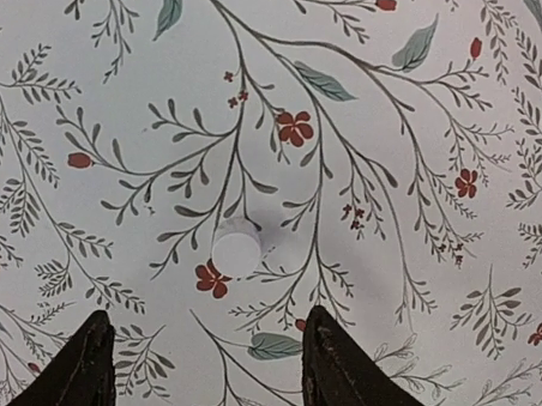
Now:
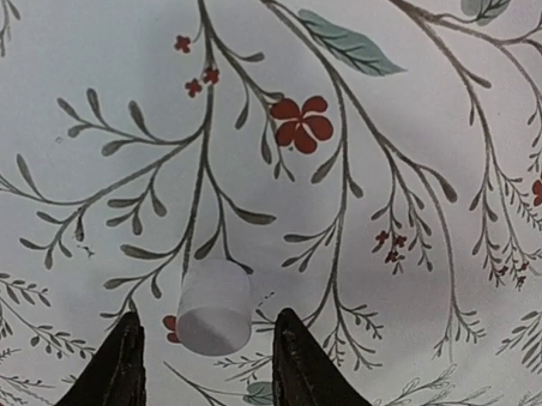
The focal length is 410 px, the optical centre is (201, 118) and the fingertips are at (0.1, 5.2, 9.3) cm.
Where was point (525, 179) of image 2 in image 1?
[448, 175]
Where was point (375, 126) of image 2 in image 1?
[339, 132]
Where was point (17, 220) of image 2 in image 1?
[102, 187]
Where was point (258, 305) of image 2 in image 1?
[263, 258]
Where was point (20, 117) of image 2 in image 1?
[120, 114]
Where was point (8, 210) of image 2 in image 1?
[97, 178]
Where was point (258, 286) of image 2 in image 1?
[264, 241]
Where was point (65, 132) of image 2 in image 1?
[150, 125]
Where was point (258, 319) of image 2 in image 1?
[263, 270]
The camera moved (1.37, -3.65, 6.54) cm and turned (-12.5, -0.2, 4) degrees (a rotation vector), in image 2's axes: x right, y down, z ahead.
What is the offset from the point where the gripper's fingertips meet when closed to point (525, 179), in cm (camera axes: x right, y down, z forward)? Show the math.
In image 1: (448, 175)
Lens distortion: large, but it mostly cancels out here
Without the rotation = (448, 175) rotated by (12.5, 0.2, -4) degrees = (450, 68)
Parallax in y = 68 - 179 = -111 px
Pixels from centre = 68 - 118 = -50 px
Depth = (focal length * move down - pixels from centre * move ahead) / parallax = (410 * (-3.65) - (-50) * 6.54) / (-111) = (-1496.5 - (-327)) / (-111) = -1169.5 / (-111) = 10.5 cm
Right of the camera: about 10.7 cm
Down from the camera: about 2.0 cm
Offset = (right, down, depth) - fingertips = (10.7, 2.0, 10.5) - (0.1, 5.2, 9.3) = (10.6, -3.2, 1.2) cm
If I closed now, would that point be between the fingertips? no
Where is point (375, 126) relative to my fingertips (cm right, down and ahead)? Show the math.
In image 1: (339, 132)
Lens distortion: large, but it mostly cancels out here
Without the rotation = (339, 132) rotated by (12.5, 0.2, -4) degrees = (341, 32)
Parallax in y = 32 - 126 = -94 px
Pixels from centre = 32 - 118 = -86 px
Depth = (focal length * move down - pixels from centre * move ahead) / parallax = (410 * (-3.65) - (-86) * 6.54) / (-94) = (-1496.5 - (-562.44)) / (-94) = -934.06 / (-94) = 9.9 cm
Right of the camera: about 4.5 cm
Down from the camera: about 0.2 cm
Offset = (right, down, depth) - fingertips = (4.5, 0.2, 9.9) - (0.1, 5.2, 9.3) = (4.4, -5.0, 0.6) cm
If I closed now, would that point be between the fingertips? no
